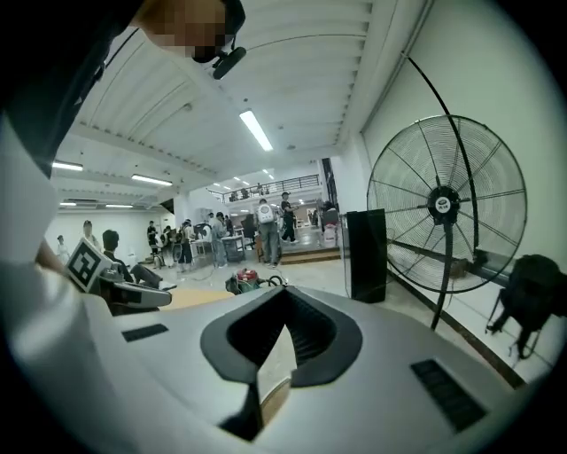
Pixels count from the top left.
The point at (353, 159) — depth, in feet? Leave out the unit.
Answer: 8.7
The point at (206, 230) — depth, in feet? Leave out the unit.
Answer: 10.8
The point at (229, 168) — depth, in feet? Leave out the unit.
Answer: 13.0
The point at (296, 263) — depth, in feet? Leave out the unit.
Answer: 10.5
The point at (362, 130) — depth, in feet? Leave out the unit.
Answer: 7.2
